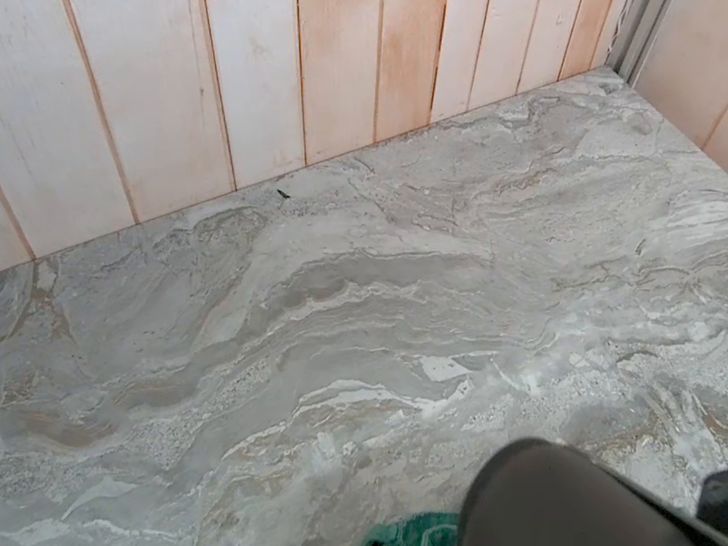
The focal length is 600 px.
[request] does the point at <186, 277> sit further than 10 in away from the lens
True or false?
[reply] True
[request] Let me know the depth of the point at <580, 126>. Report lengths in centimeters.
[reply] 60.0 cm
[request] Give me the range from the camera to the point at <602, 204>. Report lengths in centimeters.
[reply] 53.7 cm
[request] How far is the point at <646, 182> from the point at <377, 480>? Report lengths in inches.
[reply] 15.2 in
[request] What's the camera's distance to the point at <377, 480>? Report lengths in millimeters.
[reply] 383 mm
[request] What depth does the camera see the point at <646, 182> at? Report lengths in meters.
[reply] 0.561 m
